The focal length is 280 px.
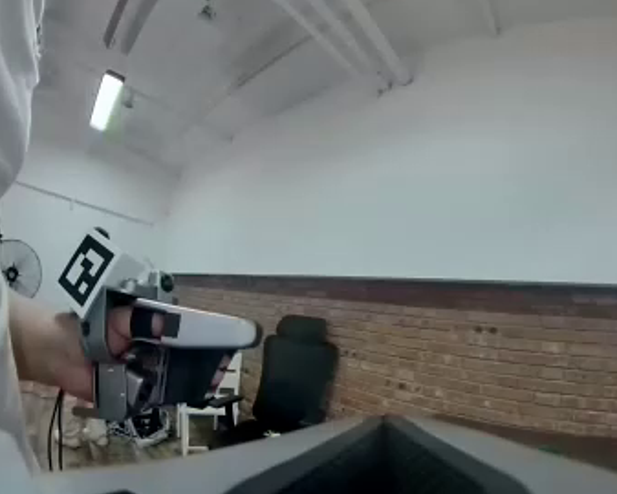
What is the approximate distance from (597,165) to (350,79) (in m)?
1.992

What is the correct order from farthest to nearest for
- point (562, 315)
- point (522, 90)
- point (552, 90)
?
point (522, 90), point (552, 90), point (562, 315)

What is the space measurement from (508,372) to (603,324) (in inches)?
19.03

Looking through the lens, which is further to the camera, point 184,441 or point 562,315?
point 184,441

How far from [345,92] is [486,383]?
92.40 inches

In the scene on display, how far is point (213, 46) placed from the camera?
2.271 m

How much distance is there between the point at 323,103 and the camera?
238.4 centimetres

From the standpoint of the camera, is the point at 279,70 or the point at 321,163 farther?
the point at 279,70

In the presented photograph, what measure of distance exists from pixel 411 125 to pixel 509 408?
5.529 feet

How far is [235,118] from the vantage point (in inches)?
128.36

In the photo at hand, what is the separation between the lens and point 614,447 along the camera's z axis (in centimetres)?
45.5

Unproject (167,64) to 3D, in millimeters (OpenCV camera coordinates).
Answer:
(-1473, -1802, 2539)

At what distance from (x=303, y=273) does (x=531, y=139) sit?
158.4 centimetres

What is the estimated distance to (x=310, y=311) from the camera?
1977 mm

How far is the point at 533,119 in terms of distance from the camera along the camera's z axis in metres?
1.038

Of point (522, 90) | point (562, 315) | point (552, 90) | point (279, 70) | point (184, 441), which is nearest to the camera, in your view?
point (562, 315)

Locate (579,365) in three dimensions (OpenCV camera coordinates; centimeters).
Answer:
(110.4, 47.9, 72.2)

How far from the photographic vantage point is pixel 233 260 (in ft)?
8.852

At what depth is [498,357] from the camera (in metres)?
0.992

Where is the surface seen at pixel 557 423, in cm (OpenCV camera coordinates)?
(101.4, 74.5, 70.5)

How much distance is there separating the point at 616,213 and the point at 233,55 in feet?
9.820

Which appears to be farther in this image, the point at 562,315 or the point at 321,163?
the point at 321,163

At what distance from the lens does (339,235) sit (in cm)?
176.4
